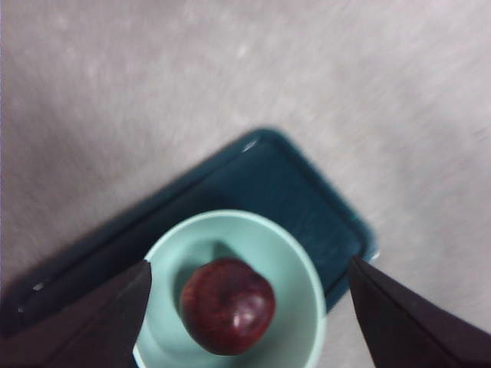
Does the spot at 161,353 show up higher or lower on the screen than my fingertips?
Lower.
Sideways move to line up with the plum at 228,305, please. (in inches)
0.6 in left.
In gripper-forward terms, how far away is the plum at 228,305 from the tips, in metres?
About 0.072 m.
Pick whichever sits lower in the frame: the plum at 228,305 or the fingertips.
The plum at 228,305.
